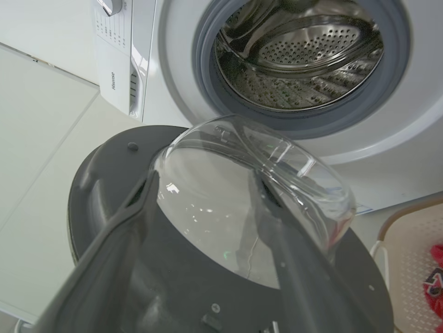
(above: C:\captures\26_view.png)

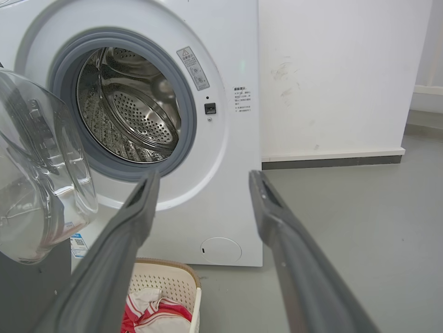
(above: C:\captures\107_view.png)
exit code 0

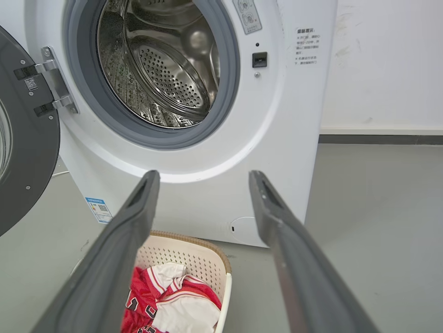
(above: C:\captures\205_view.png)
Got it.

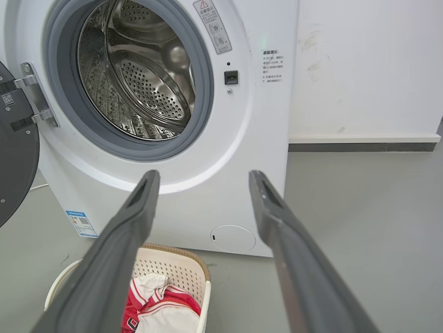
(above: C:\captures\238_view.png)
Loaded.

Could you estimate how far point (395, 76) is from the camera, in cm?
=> 86.8 cm
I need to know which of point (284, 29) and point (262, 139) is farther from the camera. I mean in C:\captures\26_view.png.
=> point (284, 29)
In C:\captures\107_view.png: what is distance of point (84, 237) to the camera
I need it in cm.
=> 65.6 cm
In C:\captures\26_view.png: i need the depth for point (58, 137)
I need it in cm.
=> 109.7 cm
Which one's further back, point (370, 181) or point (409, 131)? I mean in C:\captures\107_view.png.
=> point (409, 131)
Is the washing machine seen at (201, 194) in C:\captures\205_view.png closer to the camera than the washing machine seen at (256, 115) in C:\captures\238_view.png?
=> no
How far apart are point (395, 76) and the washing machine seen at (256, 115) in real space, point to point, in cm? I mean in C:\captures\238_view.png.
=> 77.8 cm
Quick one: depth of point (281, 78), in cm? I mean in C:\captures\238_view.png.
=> 36.0 cm
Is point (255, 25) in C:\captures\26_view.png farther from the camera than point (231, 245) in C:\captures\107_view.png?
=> yes
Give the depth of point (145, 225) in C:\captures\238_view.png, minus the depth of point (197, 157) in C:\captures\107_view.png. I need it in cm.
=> -43.1 cm
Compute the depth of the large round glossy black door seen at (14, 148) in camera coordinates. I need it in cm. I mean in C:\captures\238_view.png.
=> 41.9 cm
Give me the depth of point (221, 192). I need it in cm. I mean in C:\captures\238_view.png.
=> 50.6 cm
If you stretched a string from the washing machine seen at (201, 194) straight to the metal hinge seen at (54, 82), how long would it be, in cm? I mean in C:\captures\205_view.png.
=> 39.5 cm
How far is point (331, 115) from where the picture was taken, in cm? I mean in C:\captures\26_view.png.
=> 48.9 cm
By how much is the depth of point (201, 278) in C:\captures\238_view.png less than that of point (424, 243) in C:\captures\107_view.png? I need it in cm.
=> 23.7 cm
